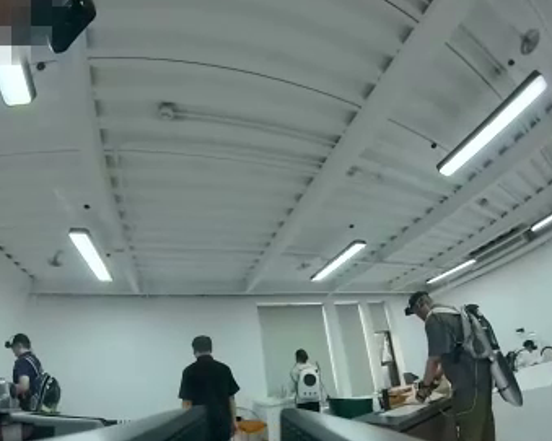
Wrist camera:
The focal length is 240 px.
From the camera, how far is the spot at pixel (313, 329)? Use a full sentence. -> Along the camera's viewing axis, the spot at pixel (313, 329) is 14.7 feet out.
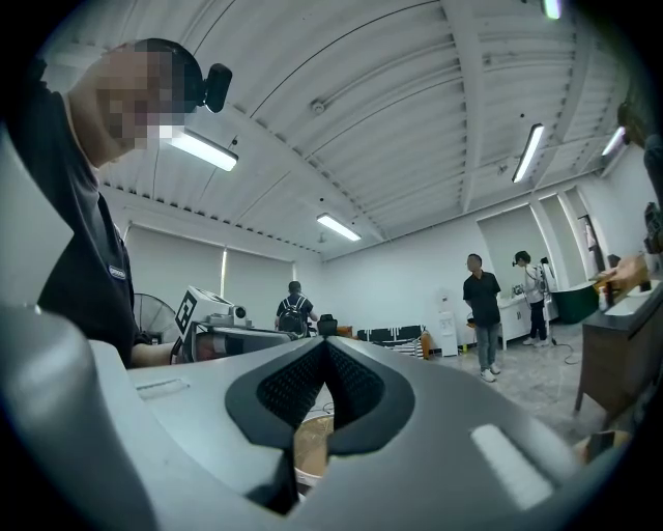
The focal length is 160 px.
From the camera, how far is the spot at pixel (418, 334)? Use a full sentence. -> Along the camera's viewing axis, the spot at pixel (418, 334) is 9.2 feet out.
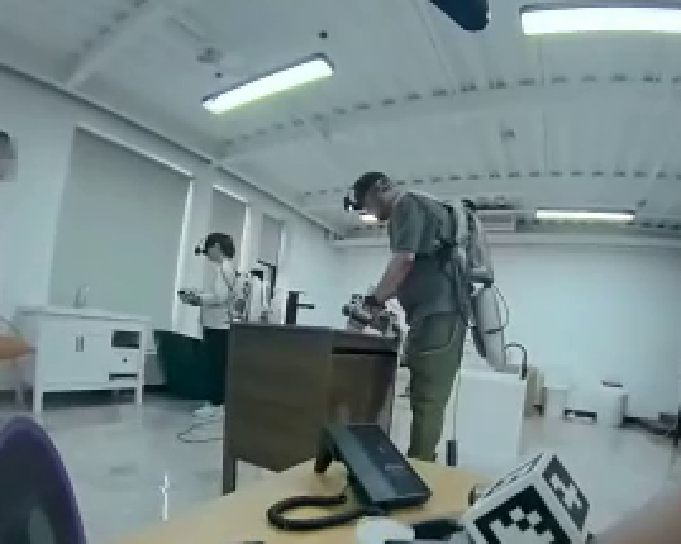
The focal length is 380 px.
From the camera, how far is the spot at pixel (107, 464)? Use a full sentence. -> Along the camera's viewing axis, the spot at pixel (107, 464) is 4.9 feet out.
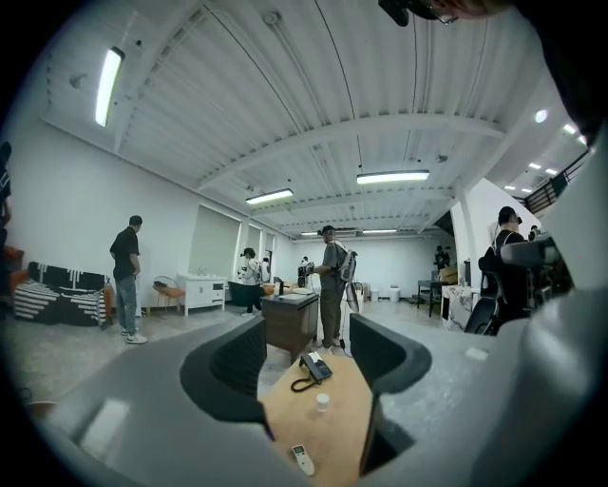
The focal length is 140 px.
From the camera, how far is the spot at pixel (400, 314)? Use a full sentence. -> Along the camera's viewing axis, the spot at pixel (400, 314) is 10.1 feet out.
